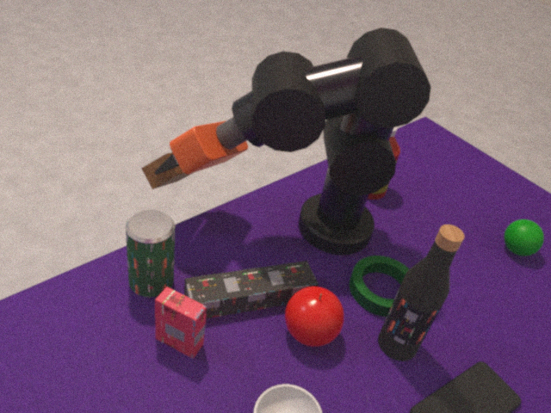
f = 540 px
- How far is the can at (150, 252) from where the picture was taken?
- 729 mm.
- Find the distance between the spot at pixel (197, 298) and the camera.
- 758 mm.
- how far is it the can at (150, 252) to the spot at pixel (248, 104)
- 246 mm.
- Estimate, in the real 3D scene, the distance from the box at (180, 322) to the spot at pixel (188, 309).
- 22 mm.
